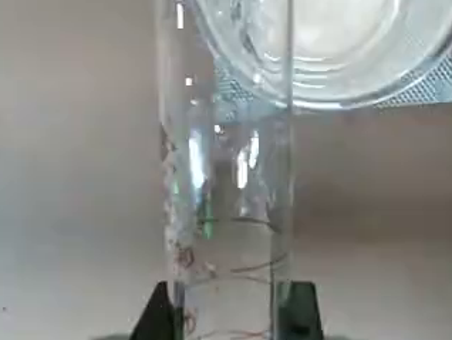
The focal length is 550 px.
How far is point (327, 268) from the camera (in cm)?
43.9
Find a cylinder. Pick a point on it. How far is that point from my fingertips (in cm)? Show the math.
Where the fingertips would meet: pixel (237, 312), depth ≈ 15.6 cm
Cylinder: pixel (222, 33), depth ≈ 11.0 cm
Ahead = object depth − fingertip depth = 11.0 − 15.6 = -4.6 cm
Right of the fingertips ≈ -0.1 cm
Down from the fingertips ≈ -7.1 cm
Total distance = √(ahead² + right² + down²) = √((-4.6)² + (-0.1)² + (-7.1)²) = 8.5 cm
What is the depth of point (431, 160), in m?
0.422
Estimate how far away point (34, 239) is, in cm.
44.5
